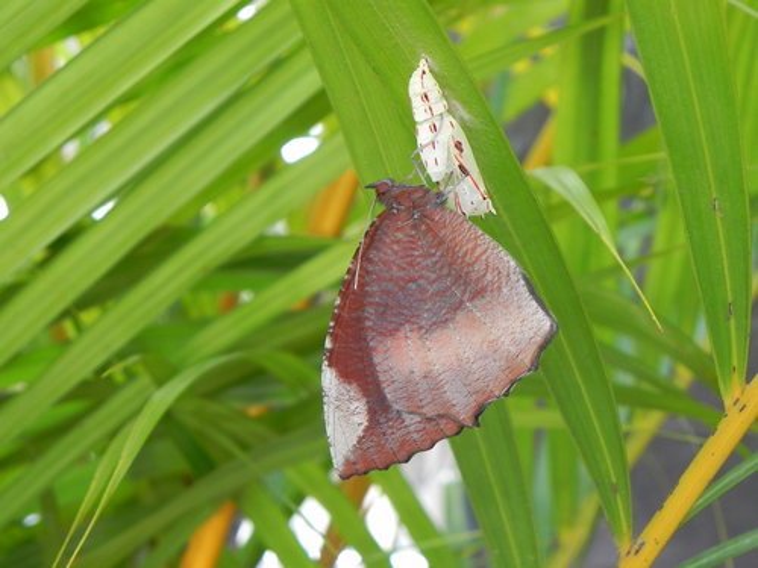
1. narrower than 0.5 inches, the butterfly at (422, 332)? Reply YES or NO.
NO
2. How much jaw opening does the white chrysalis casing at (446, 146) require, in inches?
around 0.3 inches
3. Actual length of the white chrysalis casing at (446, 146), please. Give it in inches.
around 0.9 inches
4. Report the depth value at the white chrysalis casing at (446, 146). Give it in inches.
around 11.2 inches
